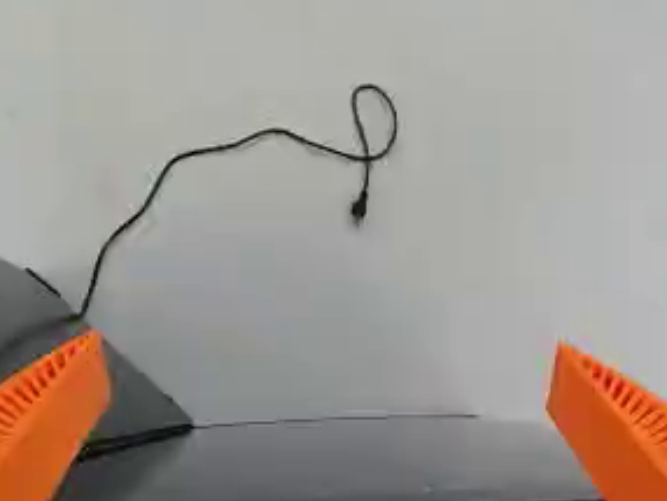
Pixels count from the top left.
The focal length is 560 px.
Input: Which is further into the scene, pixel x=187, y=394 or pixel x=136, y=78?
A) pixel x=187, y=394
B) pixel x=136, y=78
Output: B) pixel x=136, y=78
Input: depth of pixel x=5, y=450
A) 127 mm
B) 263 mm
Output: A) 127 mm
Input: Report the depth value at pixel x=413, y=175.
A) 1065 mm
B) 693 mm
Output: A) 1065 mm
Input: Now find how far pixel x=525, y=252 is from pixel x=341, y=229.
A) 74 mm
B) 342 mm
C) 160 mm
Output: B) 342 mm
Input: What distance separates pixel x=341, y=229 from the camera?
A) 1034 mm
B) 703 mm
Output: A) 1034 mm
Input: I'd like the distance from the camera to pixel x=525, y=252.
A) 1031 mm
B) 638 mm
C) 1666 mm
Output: A) 1031 mm
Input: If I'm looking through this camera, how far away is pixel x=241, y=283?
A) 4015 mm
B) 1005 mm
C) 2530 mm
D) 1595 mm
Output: B) 1005 mm
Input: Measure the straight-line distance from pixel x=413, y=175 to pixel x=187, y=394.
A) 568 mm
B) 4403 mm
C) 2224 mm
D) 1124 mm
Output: A) 568 mm
